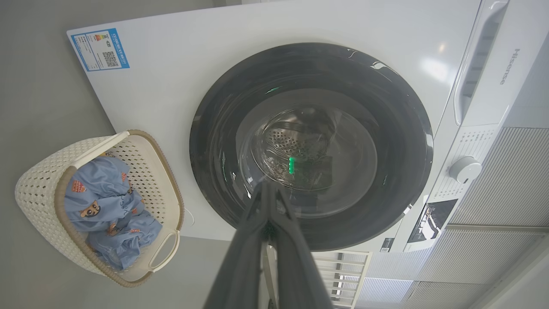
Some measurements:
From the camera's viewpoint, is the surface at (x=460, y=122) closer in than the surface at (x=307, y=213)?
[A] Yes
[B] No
A
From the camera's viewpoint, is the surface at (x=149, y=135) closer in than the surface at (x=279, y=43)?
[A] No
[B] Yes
A
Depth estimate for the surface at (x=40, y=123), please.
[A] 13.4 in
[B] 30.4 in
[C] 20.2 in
A
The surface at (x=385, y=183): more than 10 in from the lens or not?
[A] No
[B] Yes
B
